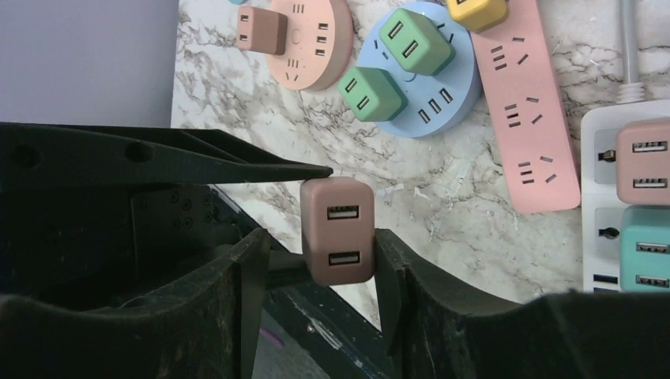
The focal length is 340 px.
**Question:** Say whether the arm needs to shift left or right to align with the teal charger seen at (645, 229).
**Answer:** Right.

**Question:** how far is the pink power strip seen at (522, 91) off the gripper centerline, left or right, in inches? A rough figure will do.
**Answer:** 5 inches right.

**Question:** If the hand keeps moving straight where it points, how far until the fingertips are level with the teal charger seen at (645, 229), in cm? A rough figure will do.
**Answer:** 1 centimeter.

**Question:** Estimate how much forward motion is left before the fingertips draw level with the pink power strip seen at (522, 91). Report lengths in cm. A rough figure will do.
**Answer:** 12 centimeters.

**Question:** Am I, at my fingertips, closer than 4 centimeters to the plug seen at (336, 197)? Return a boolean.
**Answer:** True

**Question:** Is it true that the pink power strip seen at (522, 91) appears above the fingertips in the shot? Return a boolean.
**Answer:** True.

